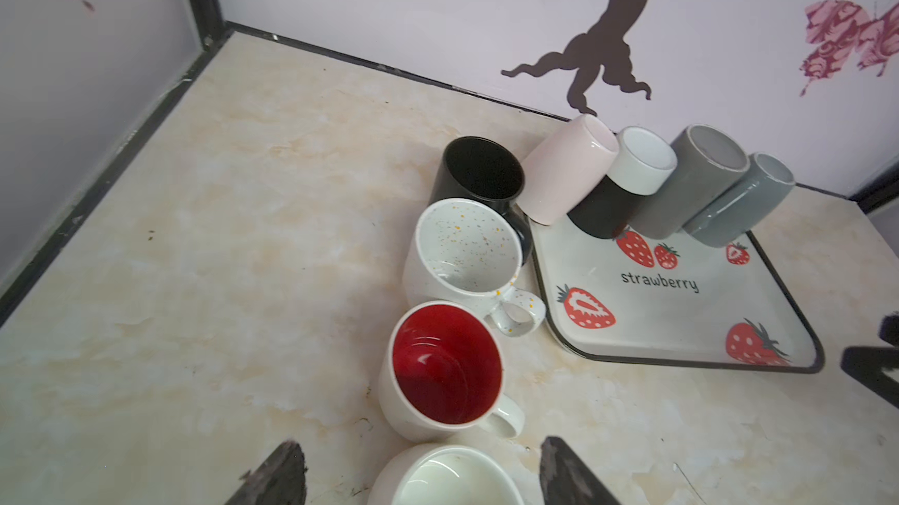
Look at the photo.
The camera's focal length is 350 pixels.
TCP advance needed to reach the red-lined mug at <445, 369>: 179 mm
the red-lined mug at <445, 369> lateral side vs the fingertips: right
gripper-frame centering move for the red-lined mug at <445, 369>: 27 mm to the right; 132 mm down
